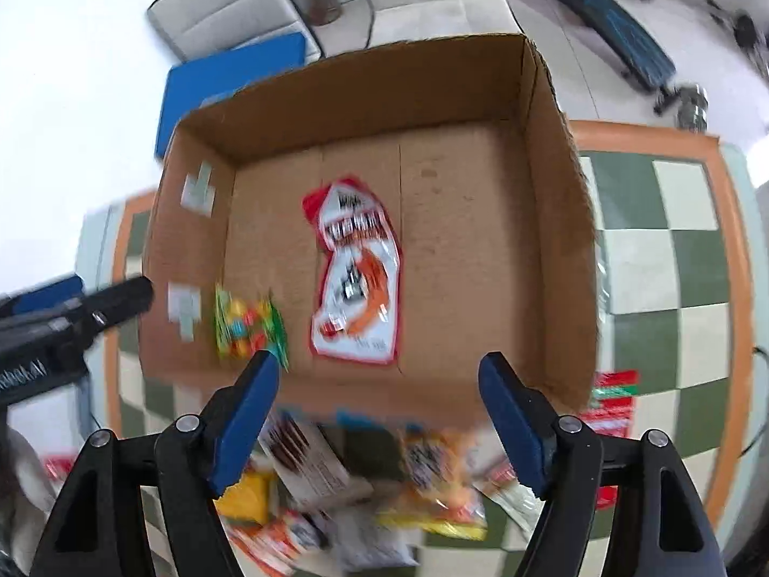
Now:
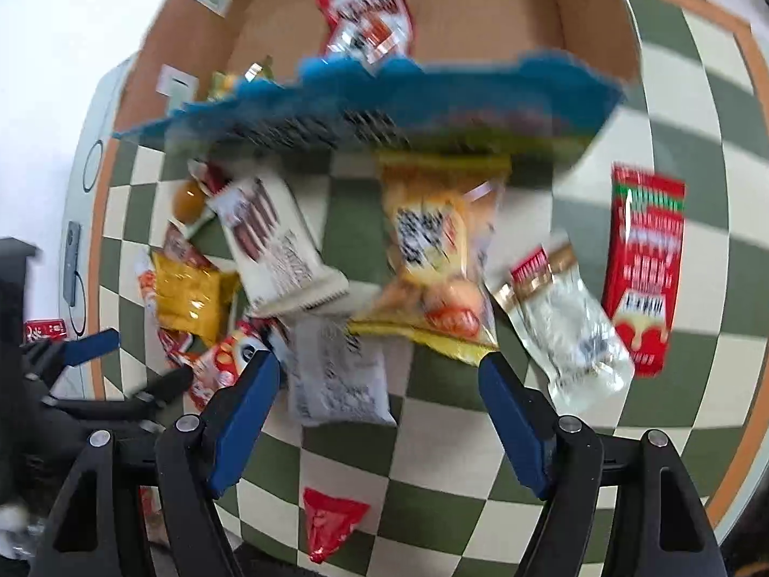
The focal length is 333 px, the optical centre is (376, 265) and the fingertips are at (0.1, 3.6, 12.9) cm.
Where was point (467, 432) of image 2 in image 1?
[470, 564]
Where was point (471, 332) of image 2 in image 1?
[466, 520]
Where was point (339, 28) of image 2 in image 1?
[332, 256]
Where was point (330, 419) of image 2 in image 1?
[368, 567]
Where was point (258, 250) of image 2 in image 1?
[296, 466]
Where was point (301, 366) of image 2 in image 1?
[342, 538]
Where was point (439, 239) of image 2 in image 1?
[439, 468]
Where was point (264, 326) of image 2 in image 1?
[309, 516]
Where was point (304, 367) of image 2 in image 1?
[345, 539]
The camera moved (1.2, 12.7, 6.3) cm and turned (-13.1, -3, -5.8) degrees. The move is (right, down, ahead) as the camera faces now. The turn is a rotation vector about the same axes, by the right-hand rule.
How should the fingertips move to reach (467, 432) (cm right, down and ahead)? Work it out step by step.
In image 1: (470, 564)
Lens distortion: too large to triangulate
Depth ≈ 21.5 cm
Right of the camera ≈ 6.7 cm
Down from the camera ≈ 12.3 cm
Offset = (right, down, depth) - fingertips = (6.7, 12.3, 21.5) - (0.1, 3.6, 12.9) = (6.6, 8.7, 8.6) cm
Between the fingers? no
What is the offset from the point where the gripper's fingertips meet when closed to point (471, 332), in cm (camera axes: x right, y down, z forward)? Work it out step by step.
In image 1: (466, 520)
Lens distortion: too large to triangulate
Depth ≈ 18.9 cm
Right of the camera ≈ 5.6 cm
Down from the camera ≈ 4.0 cm
Offset = (right, down, depth) - fingertips = (5.6, 4.0, 18.9) - (0.1, 3.6, 12.9) = (5.5, 0.4, 6.0) cm
Between the fingers? no
